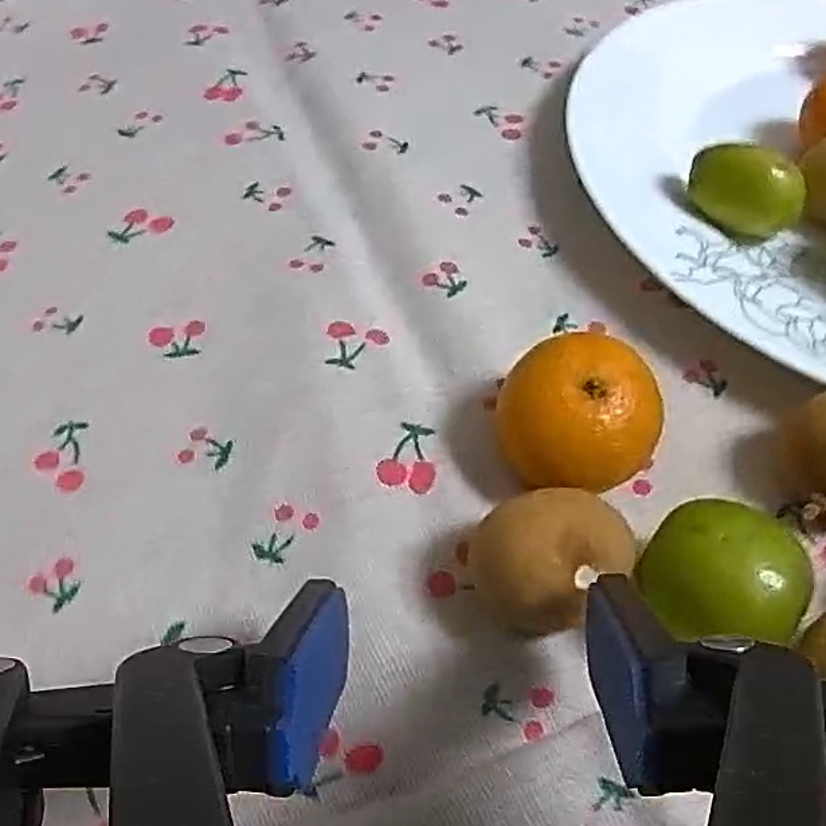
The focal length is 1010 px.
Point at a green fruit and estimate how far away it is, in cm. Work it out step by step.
Pixel: (723, 568)
Opposite edges: (637, 566), (812, 574)
Span in the image = √((812 - 637)² + (574 - 566)²) = 175 px
True span ≈ 3.2 cm
Distance from the camera = focal length × true span / span in the image = 1010 × 3.2 / 175 = 18.5 cm
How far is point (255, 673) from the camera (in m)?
0.109
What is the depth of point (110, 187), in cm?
27.0
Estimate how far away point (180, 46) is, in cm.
31.9
